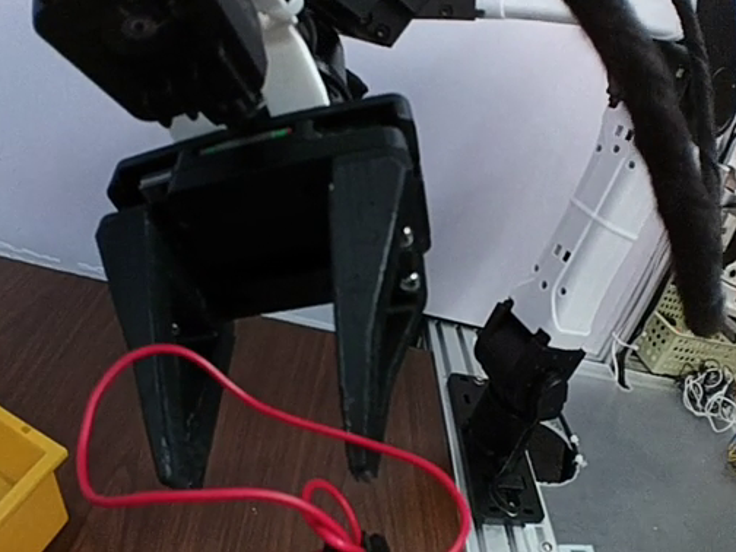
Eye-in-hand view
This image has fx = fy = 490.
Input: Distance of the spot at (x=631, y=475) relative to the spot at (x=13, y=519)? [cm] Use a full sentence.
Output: Between the spot at (x=13, y=519) and the spot at (x=631, y=475), the distance is 56.8 centimeters.
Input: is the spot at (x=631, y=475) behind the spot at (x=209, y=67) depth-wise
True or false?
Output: True.
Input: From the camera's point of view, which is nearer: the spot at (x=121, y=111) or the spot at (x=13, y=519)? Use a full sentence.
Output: Of the spot at (x=121, y=111) and the spot at (x=13, y=519), the lower depth value goes to the spot at (x=13, y=519).
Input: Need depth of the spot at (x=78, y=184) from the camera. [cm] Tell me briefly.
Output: The depth of the spot at (x=78, y=184) is 54.9 centimeters.
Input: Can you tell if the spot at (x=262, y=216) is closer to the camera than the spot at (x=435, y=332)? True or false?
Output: True.
